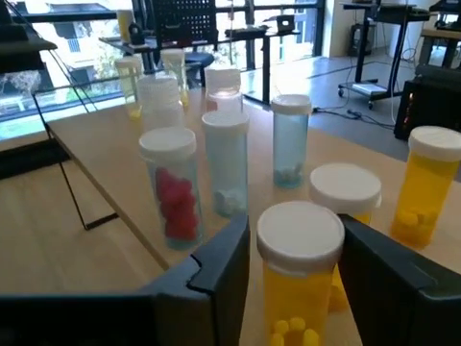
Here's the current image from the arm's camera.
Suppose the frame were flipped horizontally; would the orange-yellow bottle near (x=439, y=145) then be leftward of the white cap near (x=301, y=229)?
yes
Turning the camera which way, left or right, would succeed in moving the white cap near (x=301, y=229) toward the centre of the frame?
right
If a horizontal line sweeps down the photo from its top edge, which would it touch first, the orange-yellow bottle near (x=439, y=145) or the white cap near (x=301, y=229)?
the orange-yellow bottle
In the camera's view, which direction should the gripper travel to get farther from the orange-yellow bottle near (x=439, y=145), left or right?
left
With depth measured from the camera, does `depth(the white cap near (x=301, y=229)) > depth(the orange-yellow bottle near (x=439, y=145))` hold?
no
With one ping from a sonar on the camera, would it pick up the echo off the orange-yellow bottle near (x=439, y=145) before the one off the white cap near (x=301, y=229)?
no
